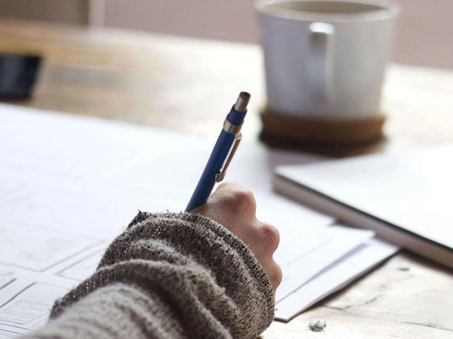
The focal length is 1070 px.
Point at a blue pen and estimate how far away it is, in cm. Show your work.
Location: (221, 152)
Opposite edges: (189, 211), (247, 93)
Apparent size = sqrt((247 - 189)^2 + (211 - 93)^2) = 131 px
Real size ≈ 7.4 cm
Depth = focal length * real size / apparent size = 1070 * 7.4 / 131 = 60.4 cm
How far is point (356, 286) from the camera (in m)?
0.669
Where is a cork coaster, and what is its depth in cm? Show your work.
Location: (321, 129)
Opposite edges: (263, 126), (381, 132)
Apparent size = sqrt((381 - 263)^2 + (132 - 126)^2) = 118 px
Real size ≈ 10.5 cm
Depth = focal length * real size / apparent size = 1070 * 10.5 / 118 = 95.2 cm
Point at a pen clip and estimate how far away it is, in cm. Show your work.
Location: (230, 157)
Opposite edges: (217, 182), (240, 132)
Apparent size = sqrt((240 - 217)^2 + (182 - 132)^2) = 55 px
Real size ≈ 3.1 cm
Depth = focal length * real size / apparent size = 1070 * 3.1 / 55 = 60.3 cm
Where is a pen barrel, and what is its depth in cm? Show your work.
Location: (211, 170)
Opposite edges: (189, 211), (229, 133)
Apparent size = sqrt((229 - 189)^2 + (211 - 133)^2) = 88 px
Real size ≈ 5.0 cm
Depth = focal length * real size / apparent size = 1070 * 5.0 / 88 = 60.8 cm
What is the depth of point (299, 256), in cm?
69.3
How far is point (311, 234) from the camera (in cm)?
73.1
